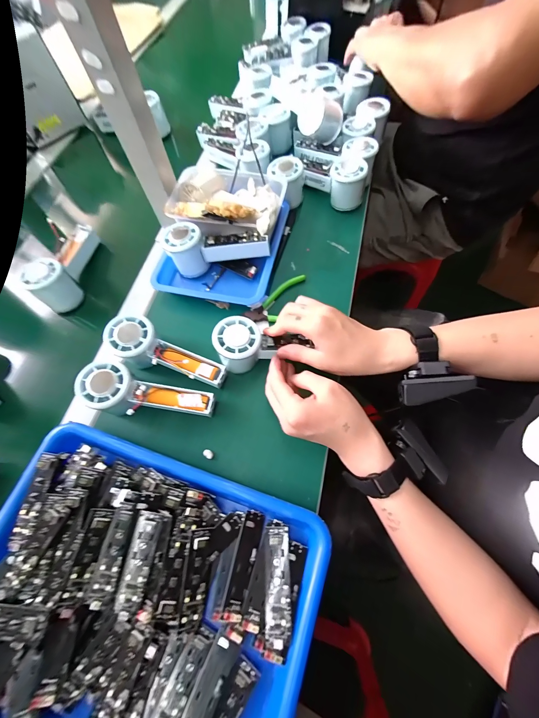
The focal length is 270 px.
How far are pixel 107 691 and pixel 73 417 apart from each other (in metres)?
0.274

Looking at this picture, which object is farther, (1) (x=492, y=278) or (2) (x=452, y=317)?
(2) (x=452, y=317)

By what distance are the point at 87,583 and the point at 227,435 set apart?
190 mm

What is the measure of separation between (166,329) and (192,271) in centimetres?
9.9

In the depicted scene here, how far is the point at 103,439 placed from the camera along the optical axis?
31.9cm

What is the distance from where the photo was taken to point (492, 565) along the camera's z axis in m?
0.287

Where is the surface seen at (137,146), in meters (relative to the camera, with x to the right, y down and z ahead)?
(-0.172, -0.278, 0.357)

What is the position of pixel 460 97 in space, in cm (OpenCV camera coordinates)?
(24.3, -33.4, 34.8)

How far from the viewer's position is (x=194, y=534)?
273 millimetres

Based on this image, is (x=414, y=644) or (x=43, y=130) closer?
(x=43, y=130)

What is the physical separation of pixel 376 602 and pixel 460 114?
1352 millimetres

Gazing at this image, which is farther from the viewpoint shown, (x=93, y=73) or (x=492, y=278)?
(x=492, y=278)

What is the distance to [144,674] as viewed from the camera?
246mm

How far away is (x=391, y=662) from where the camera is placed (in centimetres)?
83.9

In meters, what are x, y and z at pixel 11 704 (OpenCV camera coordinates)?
(-0.221, 0.297, 0.234)

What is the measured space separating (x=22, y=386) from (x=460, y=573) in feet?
4.127

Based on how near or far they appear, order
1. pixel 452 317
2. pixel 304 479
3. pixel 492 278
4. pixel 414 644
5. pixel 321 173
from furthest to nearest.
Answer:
pixel 452 317 > pixel 492 278 > pixel 414 644 > pixel 321 173 > pixel 304 479

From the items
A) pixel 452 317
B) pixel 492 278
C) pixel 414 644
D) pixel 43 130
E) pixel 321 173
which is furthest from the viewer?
pixel 452 317

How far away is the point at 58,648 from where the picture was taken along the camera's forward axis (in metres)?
0.248

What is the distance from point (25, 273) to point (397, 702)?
133.6 centimetres

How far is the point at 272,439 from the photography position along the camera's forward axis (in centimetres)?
34.6

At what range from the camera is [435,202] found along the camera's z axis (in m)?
0.616

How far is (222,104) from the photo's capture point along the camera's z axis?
0.551 meters
